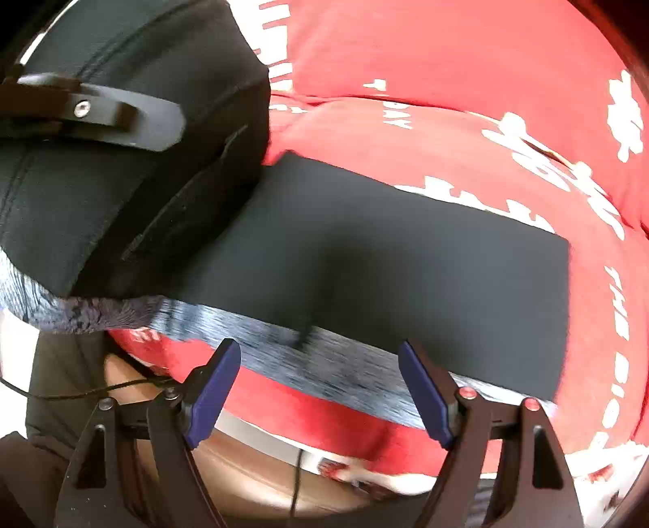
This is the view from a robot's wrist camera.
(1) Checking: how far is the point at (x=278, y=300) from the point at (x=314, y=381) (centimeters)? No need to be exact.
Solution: 7cm
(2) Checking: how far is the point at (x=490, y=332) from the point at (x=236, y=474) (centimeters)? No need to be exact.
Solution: 26cm
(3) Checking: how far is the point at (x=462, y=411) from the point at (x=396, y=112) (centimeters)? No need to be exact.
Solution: 44cm
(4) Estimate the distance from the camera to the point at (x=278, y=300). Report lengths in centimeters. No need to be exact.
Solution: 19cm
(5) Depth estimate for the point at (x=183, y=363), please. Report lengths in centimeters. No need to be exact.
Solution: 23cm
